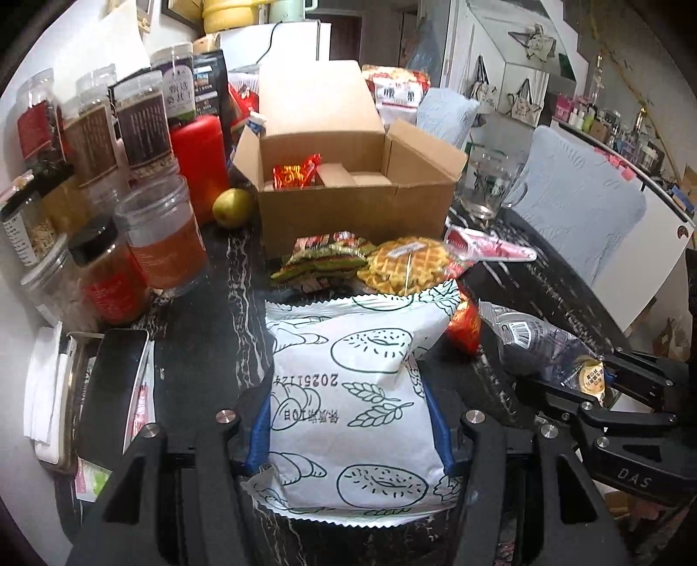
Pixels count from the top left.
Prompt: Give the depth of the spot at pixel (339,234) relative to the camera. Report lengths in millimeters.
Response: 253 mm

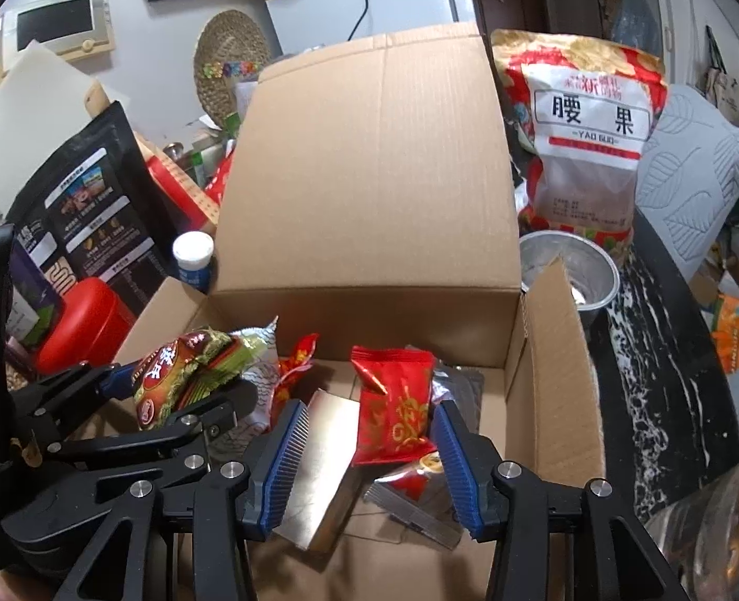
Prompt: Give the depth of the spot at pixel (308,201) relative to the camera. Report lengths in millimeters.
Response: 223 mm

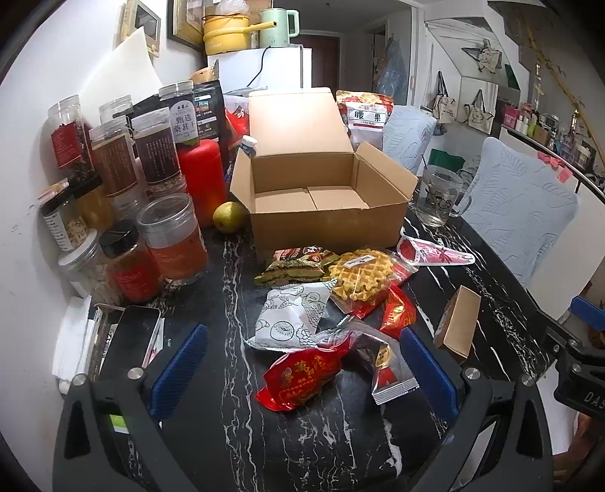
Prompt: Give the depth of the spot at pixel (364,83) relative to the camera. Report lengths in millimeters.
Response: 2549 mm

